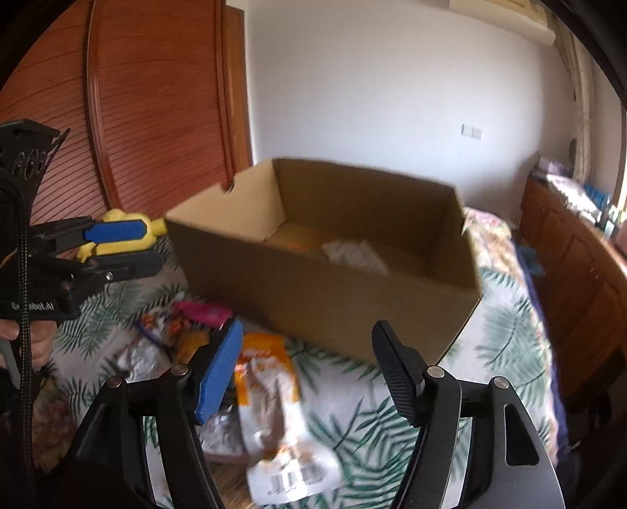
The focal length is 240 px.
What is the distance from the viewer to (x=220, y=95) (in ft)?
3.147

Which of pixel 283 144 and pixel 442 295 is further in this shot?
pixel 283 144

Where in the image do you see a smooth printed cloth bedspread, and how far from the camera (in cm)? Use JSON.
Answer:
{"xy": [505, 336], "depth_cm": 21.8}

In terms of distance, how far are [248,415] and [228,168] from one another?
50.19 inches

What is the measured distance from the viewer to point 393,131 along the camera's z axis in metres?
1.608

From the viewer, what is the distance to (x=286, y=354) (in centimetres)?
23.0

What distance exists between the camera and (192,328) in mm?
226

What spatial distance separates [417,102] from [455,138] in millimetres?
398

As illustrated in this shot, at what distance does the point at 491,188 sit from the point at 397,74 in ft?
3.833

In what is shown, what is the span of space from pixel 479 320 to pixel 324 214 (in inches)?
11.58

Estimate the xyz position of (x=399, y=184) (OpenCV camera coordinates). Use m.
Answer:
(0.134, -0.110, 0.320)

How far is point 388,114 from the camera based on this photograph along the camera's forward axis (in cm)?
154.7

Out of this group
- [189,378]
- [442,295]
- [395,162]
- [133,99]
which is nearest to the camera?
[189,378]

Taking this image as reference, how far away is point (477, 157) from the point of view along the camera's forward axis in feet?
4.644

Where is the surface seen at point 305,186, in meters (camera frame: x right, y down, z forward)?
(-0.002, -0.122, 0.393)

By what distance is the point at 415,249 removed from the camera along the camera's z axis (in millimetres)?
361

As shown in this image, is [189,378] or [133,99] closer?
[189,378]

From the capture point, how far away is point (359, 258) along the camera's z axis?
329 mm
